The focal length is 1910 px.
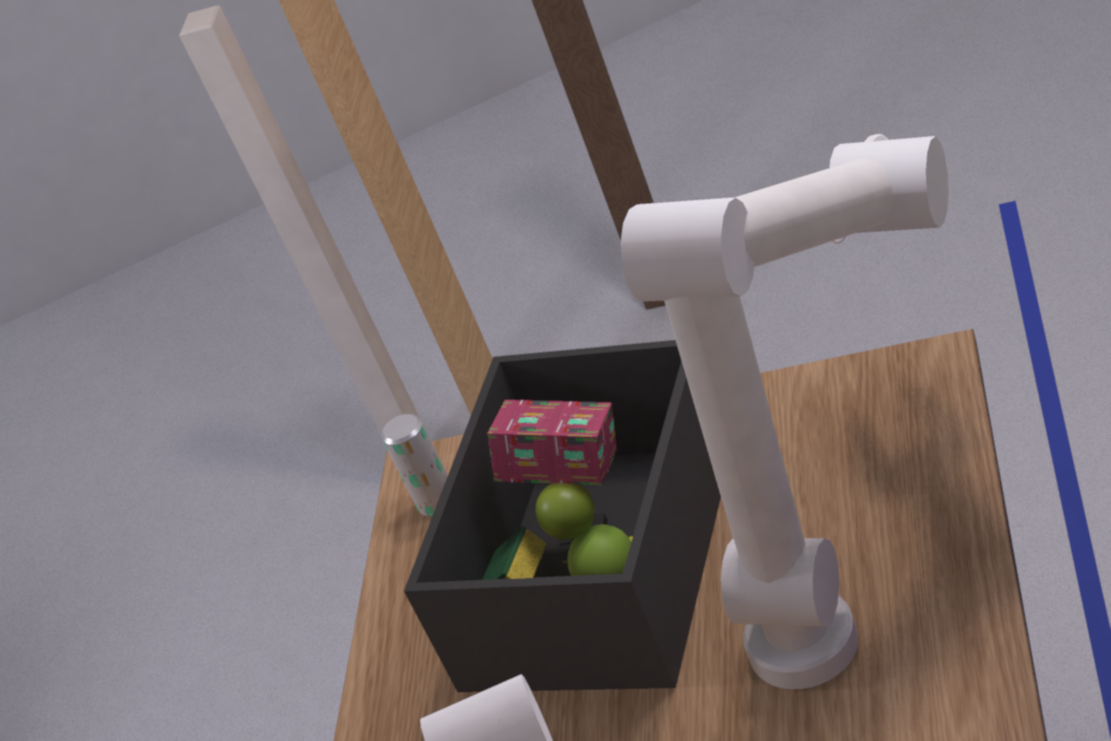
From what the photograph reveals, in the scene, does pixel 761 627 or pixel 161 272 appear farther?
pixel 161 272

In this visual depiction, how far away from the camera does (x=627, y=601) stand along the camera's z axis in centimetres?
197.9

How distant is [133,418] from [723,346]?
2814 millimetres

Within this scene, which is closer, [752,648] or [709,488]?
[752,648]

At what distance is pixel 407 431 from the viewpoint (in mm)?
2324

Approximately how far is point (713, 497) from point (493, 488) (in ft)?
0.850

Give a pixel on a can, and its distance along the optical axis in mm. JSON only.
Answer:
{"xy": [416, 461], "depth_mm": 2338}

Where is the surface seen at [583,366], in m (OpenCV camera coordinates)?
(0.034, -0.005, 2.283)

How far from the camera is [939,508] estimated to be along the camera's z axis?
7.005 ft

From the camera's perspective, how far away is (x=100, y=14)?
4532 millimetres

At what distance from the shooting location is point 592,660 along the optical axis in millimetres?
2060

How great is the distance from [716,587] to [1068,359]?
1.609 metres

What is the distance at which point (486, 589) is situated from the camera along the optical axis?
6.626ft

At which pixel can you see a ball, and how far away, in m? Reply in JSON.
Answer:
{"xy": [565, 510], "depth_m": 2.131}

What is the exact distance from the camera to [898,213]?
1887 mm

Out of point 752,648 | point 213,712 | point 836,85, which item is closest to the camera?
point 752,648

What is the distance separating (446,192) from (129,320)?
0.839 metres

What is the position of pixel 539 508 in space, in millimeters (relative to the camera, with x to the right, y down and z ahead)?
(-18, 155, 2148)

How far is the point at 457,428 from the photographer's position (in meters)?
3.963
